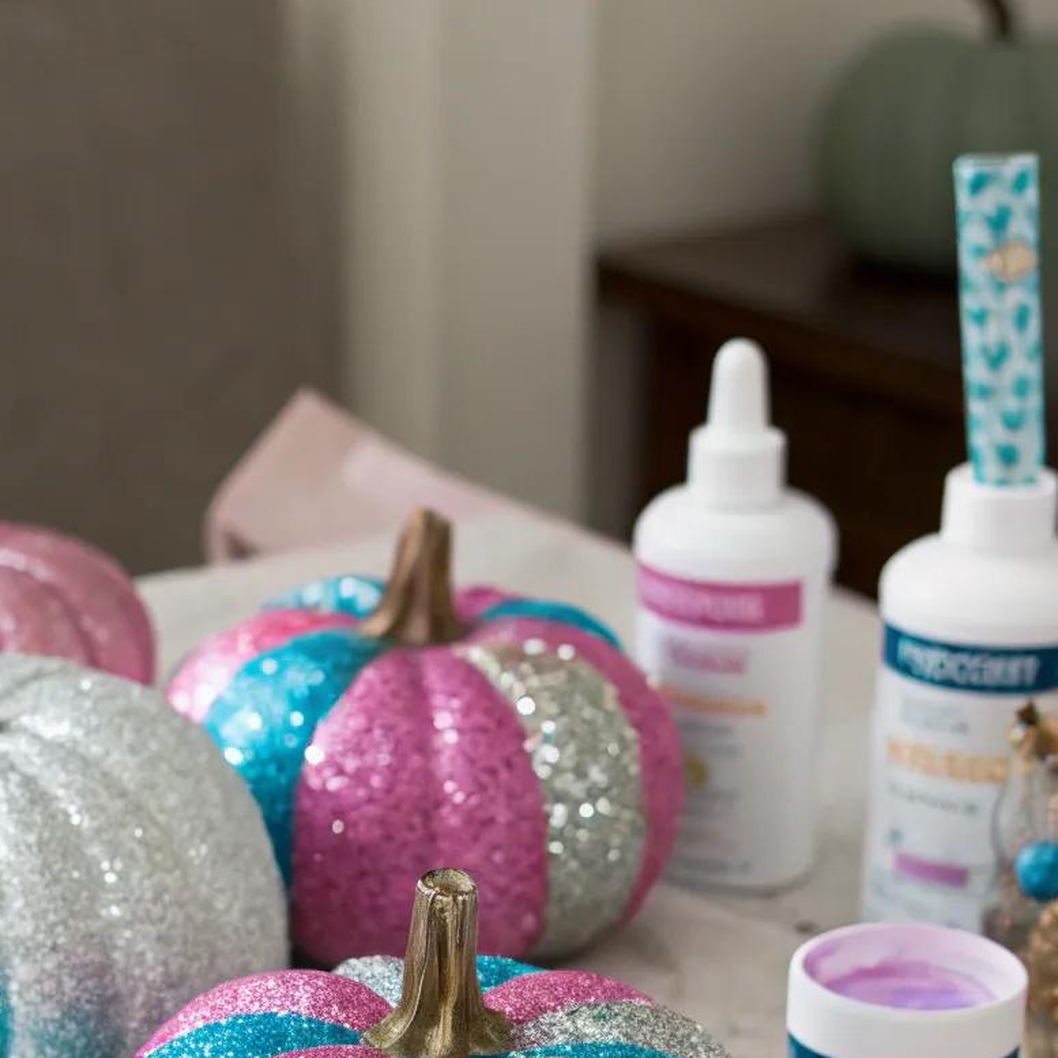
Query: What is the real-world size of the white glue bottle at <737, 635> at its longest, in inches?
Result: 5.7 inches.
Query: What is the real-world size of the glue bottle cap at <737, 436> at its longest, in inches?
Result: 1.8 inches.
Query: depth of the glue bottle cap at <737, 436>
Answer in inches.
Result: 37.0 inches.
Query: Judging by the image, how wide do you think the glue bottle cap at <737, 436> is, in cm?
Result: 2.5 centimeters.
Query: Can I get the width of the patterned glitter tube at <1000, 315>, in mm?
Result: 19 millimeters.
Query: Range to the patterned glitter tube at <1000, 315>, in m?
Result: 0.856 meters.
